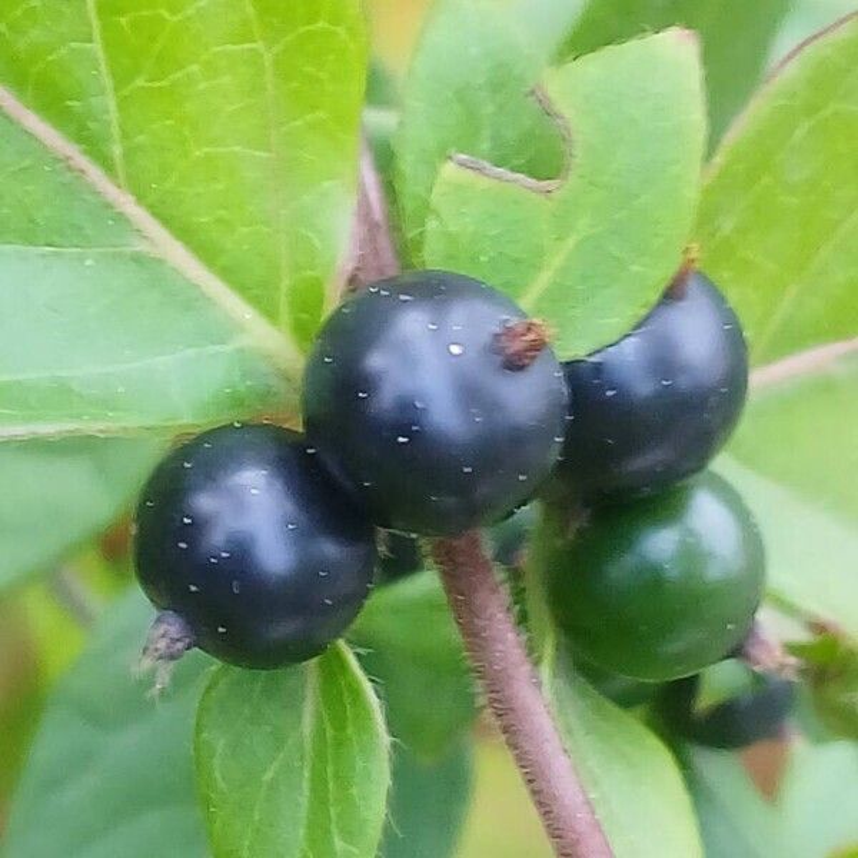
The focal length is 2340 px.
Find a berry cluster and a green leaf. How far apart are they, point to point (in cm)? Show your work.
Berry cluster: pixel (466, 465), depth ≈ 5.3 cm
Green leaf: pixel (599, 196), depth ≈ 5.9 cm
Difference in the image plane ≈ 0.7 cm
Depth difference = 5.9 − 5.3 = 0.6 cm
Total distance = √(difference in the image plane² + depth difference²) = √(0.7² + 0.6²) = 0.9 cm
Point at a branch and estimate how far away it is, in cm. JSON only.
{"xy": [492, 611], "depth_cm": 6.0}
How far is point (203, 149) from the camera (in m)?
0.06
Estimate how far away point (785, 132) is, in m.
0.07
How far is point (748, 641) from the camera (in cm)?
6.4
